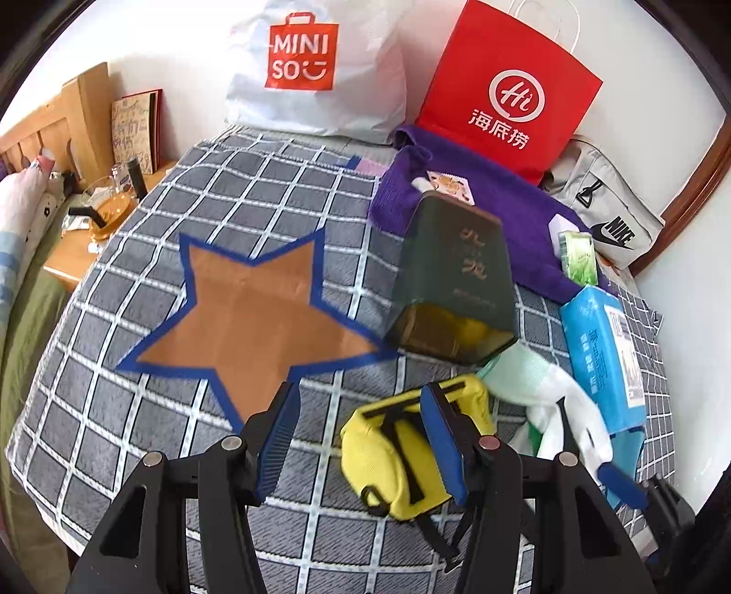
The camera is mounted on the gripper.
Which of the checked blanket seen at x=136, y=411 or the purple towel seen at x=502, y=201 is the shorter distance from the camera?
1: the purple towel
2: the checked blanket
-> 2
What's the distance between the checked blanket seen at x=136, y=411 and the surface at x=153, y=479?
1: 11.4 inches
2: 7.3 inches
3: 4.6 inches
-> 3
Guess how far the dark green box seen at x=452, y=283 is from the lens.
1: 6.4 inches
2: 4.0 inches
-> 1
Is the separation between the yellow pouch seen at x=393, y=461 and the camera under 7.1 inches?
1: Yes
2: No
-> 1
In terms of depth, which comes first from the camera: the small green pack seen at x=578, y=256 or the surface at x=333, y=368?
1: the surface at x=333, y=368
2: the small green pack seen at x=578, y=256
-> 1
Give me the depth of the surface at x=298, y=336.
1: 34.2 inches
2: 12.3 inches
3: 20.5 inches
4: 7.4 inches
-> 4
